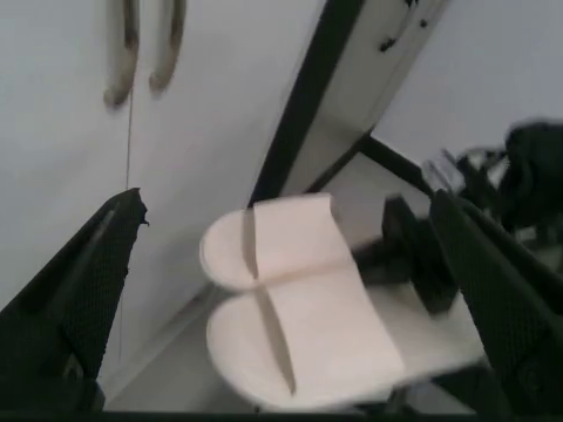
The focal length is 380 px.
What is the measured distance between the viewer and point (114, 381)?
14.18 inches

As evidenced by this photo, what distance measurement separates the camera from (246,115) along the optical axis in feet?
1.146

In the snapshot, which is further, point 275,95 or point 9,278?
point 275,95

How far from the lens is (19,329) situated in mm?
70

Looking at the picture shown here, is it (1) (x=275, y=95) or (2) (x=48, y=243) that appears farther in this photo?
(1) (x=275, y=95)

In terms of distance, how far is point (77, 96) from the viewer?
0.172 metres

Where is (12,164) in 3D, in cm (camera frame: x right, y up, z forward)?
(-11.5, 2.0, 15.6)

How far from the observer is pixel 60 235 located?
0.199 metres

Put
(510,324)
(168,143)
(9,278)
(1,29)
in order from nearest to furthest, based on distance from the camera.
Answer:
(510,324) → (1,29) → (9,278) → (168,143)

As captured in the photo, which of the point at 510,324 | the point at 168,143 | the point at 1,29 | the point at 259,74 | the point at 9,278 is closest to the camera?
the point at 510,324

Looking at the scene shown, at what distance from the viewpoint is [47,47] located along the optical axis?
149 millimetres

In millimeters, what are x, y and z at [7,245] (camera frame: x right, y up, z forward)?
(-129, -16, 171)

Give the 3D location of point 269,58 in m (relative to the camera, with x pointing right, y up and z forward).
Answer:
(-0.012, 0.135, 0.339)

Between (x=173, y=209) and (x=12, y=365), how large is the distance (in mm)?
240

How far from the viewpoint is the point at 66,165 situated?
0.182m

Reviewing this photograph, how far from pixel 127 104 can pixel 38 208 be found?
0.071 m

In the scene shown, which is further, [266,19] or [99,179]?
[266,19]

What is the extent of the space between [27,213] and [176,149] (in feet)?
0.368

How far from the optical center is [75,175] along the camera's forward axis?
0.625 feet

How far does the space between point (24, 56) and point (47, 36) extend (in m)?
0.013

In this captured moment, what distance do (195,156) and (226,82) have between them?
61 mm

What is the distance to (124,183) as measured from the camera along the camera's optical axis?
228mm

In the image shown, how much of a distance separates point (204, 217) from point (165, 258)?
5.8cm
